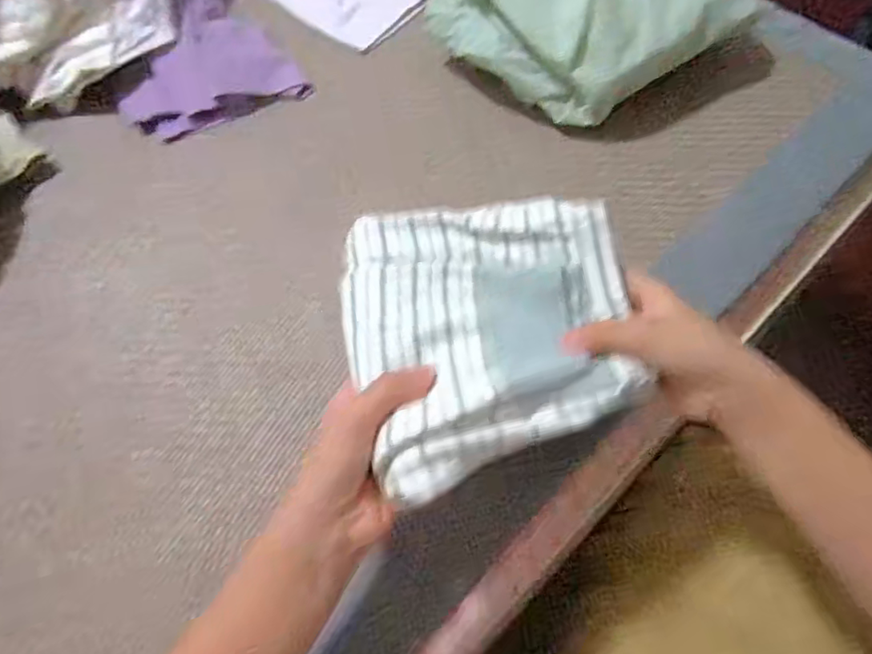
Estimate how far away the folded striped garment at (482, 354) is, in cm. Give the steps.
Edge pixels: (370, 214), (444, 496)
Physical size ≈ 15.6 cm
Size in the image = √((444 − 370)² + (496 − 214)²) = 292 px
Focal length ≈ 580 px
Distance from the camera = focal length × physical size / size in the image = 580 × 15.6 / 292 = 31.0 cm
